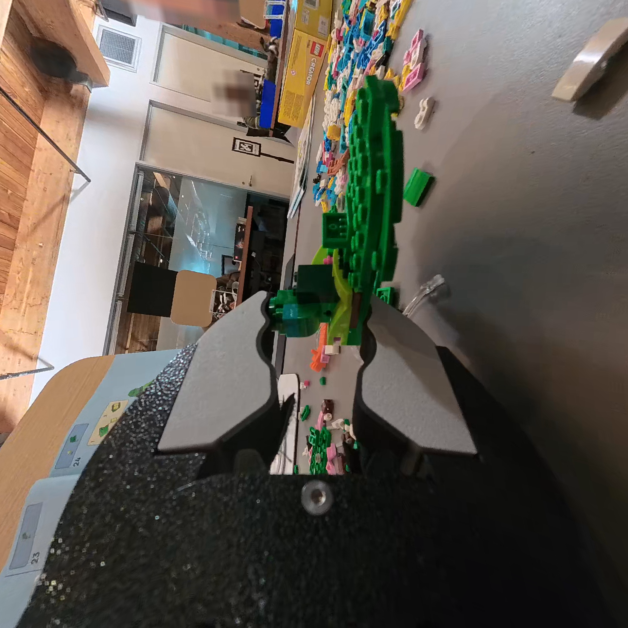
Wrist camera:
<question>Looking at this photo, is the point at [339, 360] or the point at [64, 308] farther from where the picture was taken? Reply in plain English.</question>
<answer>I think the point at [64, 308].</answer>
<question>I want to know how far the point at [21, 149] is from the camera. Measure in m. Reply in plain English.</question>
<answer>Looks like 3.04m.</answer>
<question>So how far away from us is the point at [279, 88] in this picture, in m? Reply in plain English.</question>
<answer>The camera is 2.09m from the point at [279, 88].</answer>
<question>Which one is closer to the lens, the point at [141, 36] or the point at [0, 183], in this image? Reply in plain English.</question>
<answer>The closer one is the point at [0, 183].</answer>
